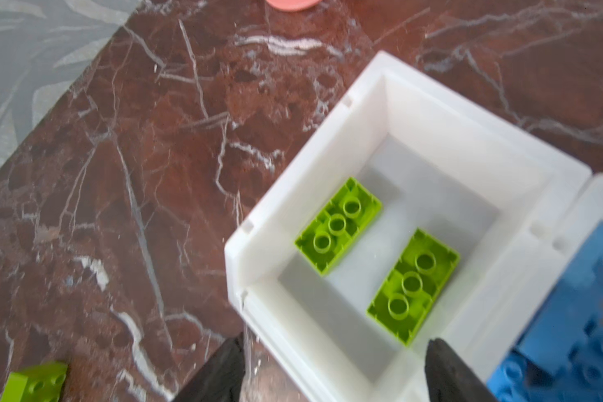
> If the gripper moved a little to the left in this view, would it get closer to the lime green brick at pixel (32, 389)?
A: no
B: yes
B
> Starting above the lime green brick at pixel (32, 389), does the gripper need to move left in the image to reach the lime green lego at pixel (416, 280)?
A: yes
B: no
B
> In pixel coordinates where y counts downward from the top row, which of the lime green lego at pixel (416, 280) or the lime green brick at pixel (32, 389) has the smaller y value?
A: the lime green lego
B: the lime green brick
A
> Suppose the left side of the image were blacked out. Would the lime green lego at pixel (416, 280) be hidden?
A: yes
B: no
B
